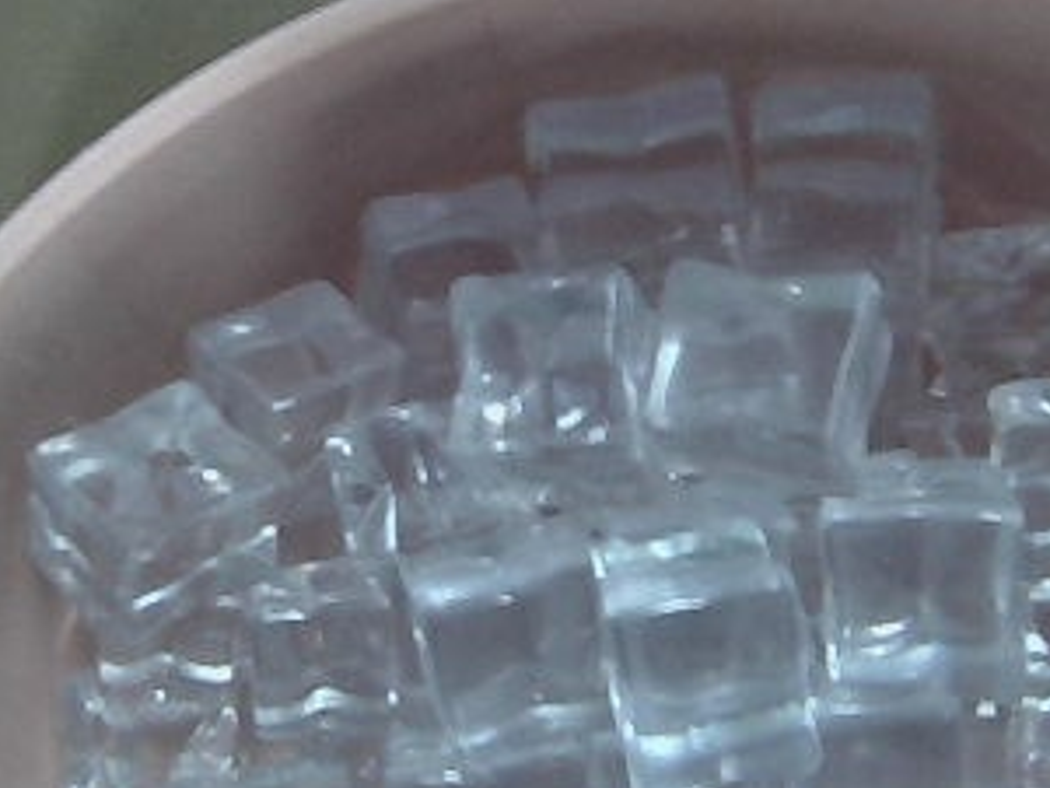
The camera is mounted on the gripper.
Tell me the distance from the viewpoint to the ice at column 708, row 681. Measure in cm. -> 19.3 cm
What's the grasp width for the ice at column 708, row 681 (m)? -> 0.024 m
